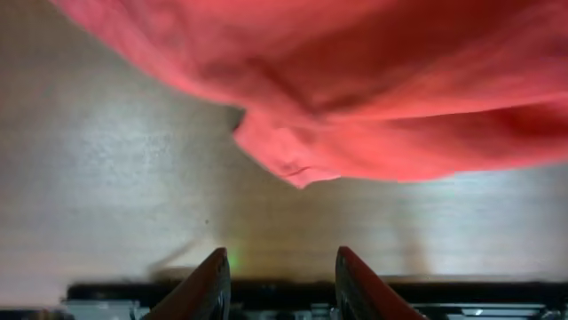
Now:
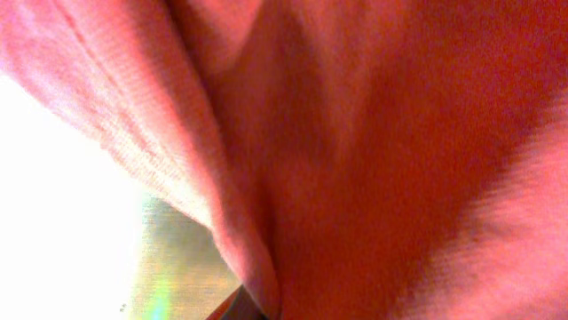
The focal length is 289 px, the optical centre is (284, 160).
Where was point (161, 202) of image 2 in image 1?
[215, 137]
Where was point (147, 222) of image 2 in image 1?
[211, 152]
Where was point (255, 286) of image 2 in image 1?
on the gripper
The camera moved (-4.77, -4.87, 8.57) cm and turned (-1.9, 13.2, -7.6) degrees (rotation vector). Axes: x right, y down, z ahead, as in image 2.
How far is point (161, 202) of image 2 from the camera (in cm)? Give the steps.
Match in image 1: (215, 137)
Lens distortion: small
Without the rotation = (215, 137) rotated by (1.9, -13.2, 7.6) degrees = (144, 110)
Parallax in y = 110 − 202 = -92 px
Pixels from centre = 110 − 160 = -50 px
Depth = (focal length × move down − pixels from centre × move ahead) ÷ parallax = (289 × (-4.87) − (-50) × 8.57) ÷ (-92) = (-1407.43 − (-428.5)) ÷ (-92) = -978.93 ÷ (-92) = 10.6 cm
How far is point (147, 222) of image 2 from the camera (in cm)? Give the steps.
Match in image 1: (211, 152)
Lens distortion: small
Without the rotation = (211, 152) rotated by (1.9, -13.2, 7.6) degrees = (137, 126)
Parallax in y = 126 − 222 = -96 px
Pixels from centre = 126 − 160 = -34 px
Depth = (focal length × move down − pixels from centre × move ahead) ÷ parallax = (289 × (-4.87) − (-34) × 8.57) ÷ (-96) = (-1407.43 − (-291.38)) ÷ (-96) = -1116.05 ÷ (-96) = 11.6 cm
